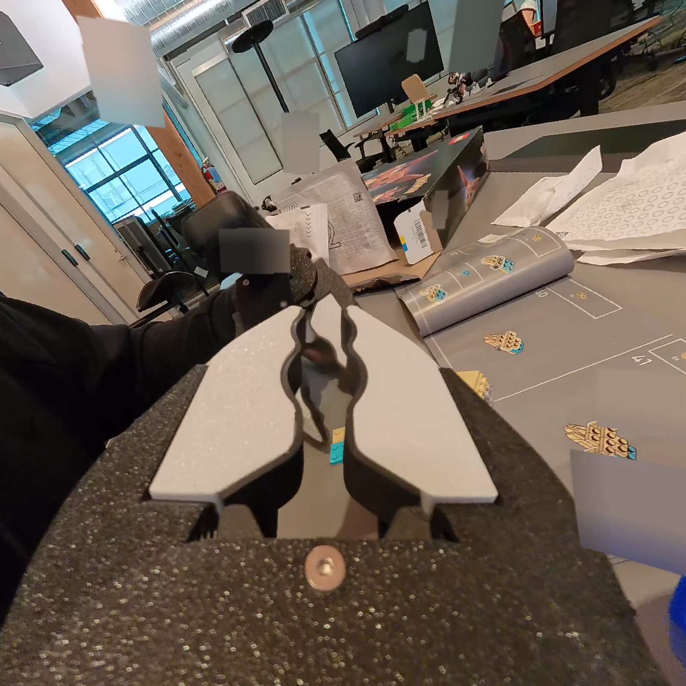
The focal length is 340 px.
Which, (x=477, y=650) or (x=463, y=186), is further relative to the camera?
(x=463, y=186)

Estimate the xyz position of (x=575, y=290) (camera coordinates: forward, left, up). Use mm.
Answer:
(268, -176, 40)

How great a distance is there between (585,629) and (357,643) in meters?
0.03

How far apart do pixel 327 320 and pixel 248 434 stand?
18.3 centimetres

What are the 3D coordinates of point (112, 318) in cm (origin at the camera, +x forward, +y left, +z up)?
(300.3, 215.0, 23.0)

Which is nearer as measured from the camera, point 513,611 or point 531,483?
point 513,611

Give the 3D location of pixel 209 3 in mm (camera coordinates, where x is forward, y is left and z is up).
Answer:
(3912, 1635, 4132)

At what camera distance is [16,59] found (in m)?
2.90

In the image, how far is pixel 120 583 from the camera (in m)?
0.05

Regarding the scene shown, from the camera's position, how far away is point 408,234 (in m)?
0.41

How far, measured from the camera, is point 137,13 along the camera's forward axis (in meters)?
3.40

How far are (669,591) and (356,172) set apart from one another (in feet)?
1.35

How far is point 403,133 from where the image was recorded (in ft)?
11.53

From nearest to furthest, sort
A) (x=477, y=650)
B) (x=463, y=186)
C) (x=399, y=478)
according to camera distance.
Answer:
1. (x=477, y=650)
2. (x=399, y=478)
3. (x=463, y=186)

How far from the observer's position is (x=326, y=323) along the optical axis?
0.25 m

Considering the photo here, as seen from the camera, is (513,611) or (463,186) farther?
(463,186)

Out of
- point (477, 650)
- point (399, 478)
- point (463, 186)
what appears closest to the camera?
point (477, 650)

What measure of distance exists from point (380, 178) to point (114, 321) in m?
3.29

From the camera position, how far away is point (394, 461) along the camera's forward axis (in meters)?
0.07

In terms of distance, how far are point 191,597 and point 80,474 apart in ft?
1.11

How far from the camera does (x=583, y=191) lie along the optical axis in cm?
39.5

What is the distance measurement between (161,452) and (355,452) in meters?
0.04

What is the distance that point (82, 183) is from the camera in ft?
14.83
